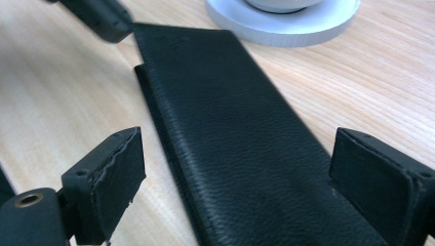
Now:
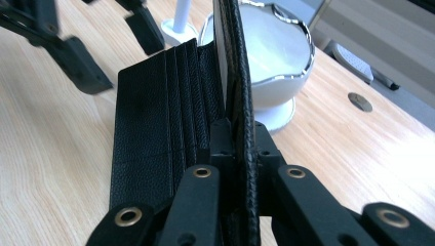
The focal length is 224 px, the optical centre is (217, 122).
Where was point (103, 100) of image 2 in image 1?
[127, 46]
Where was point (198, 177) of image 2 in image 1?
on the gripper
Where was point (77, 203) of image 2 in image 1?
hidden
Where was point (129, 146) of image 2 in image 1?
[164, 71]
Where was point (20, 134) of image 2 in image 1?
[53, 96]
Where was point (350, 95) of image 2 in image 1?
out of view
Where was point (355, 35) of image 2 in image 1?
out of view
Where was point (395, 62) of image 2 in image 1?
out of view
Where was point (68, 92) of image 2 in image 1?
[89, 47]
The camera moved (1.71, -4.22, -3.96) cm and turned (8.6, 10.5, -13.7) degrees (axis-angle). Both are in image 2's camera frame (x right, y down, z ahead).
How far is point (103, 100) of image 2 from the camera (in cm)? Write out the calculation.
Same point in image 1: (127, 46)
Lens distortion: small
With the camera's turn undone = (127, 46) rotated by (-8.6, -10.5, 13.7) degrees = (99, 52)
Shift in y = 52 - 100 = -48 px
Pixels from centre = 52 - 122 = -70 px
Depth = (focal length * move down - pixels from centre * move ahead) / shift = (224 * (-4.22) - (-70) * (-3.96)) / (-48) = (-945.28 - 277.2) / (-48) = -1222.48 / (-48) = 25.5 cm
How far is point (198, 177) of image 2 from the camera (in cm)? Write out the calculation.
Same point in image 1: it moves with the camera, so can't triangulate
Depth ≈ 6.7 cm
